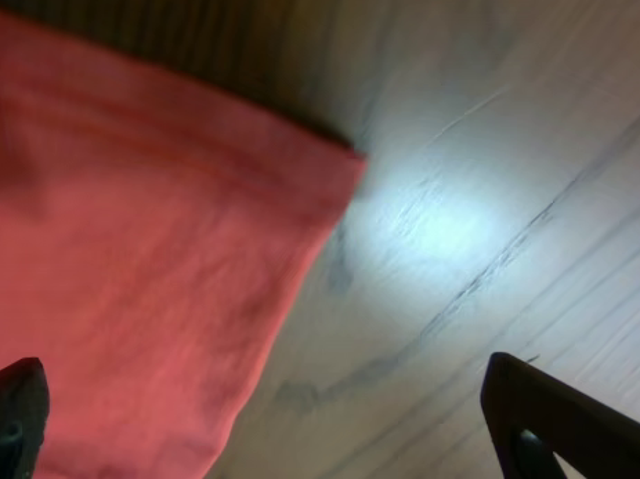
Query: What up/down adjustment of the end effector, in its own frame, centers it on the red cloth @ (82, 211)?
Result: Go 2.4cm up.
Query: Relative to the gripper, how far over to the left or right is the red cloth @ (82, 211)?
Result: 4.9cm to the left, approximately.
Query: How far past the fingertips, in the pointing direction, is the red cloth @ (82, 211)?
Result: Roughly 4.1cm.
